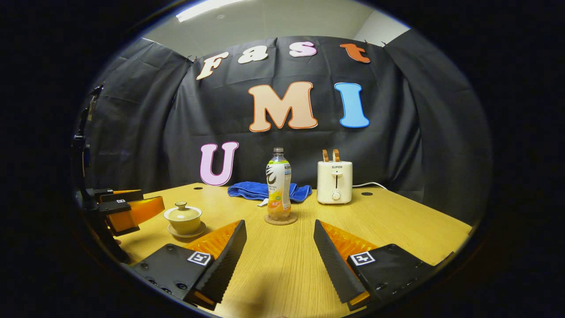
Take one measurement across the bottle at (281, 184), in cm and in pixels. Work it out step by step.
Physical size ≈ 6.2 cm
Opposite edges: (267, 184), (290, 184)
Apparent size = 290 - 267 = 23 px
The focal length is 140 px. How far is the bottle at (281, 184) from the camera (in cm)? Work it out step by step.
Depth = focal length · physical size / apparent size = 140 · 6.2 / 23 = 37.7 cm
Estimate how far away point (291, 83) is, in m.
0.790
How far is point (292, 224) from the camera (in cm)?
35.9
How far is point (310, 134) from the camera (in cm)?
78.0
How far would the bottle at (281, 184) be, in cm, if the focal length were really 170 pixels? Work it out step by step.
Depth = focal length · physical size / apparent size = 170 · 6.2 / 23 = 45.8 cm
